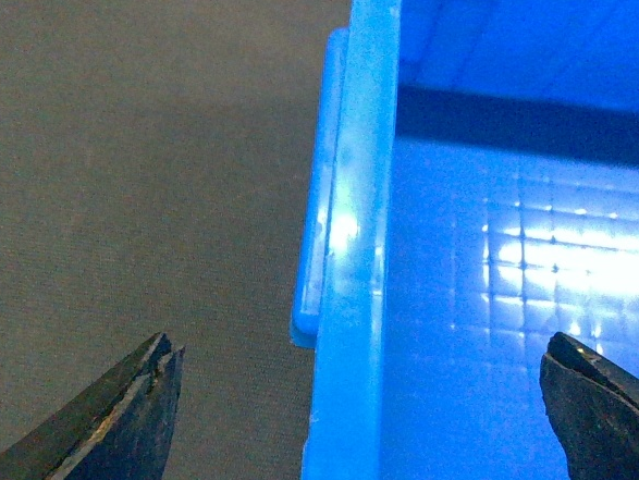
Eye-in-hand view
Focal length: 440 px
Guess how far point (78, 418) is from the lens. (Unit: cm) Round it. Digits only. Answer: 7
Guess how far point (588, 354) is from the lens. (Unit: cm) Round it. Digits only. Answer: 9
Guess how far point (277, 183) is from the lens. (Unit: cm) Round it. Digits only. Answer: 30
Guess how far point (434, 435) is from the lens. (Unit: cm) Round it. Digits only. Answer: 24
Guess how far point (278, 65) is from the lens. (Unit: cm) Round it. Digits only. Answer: 34
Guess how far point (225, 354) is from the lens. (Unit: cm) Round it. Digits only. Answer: 26
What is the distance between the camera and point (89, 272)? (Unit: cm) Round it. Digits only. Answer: 27
